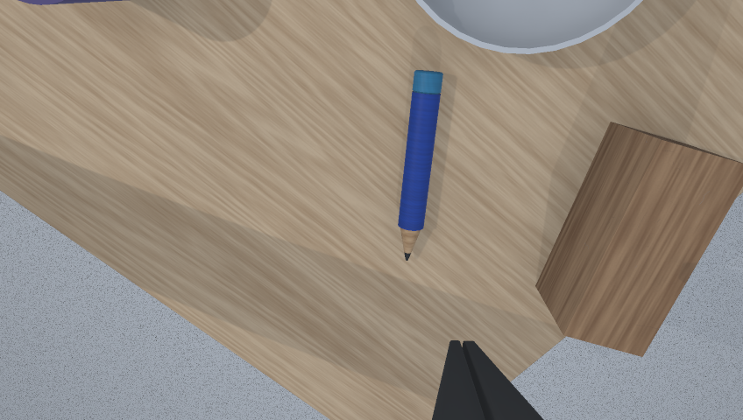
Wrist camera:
Q1. Estimate the distance from the camera to the block.
A1. approximately 27.0 centimeters

Q2. How far must the end effector move forward until its tips are level with the marker?
A2. approximately 20.2 centimeters

Q3. is it lined up with the spot at pixel (386,116) within 5 centimeters or not
Yes or no?
A3. yes

Q4. How far left/right, up/down and in/out from the fingertips is the spot at pixel (682,71)?
A4. right: 18.0 centimeters / up: 4.8 centimeters / forward: 21.4 centimeters

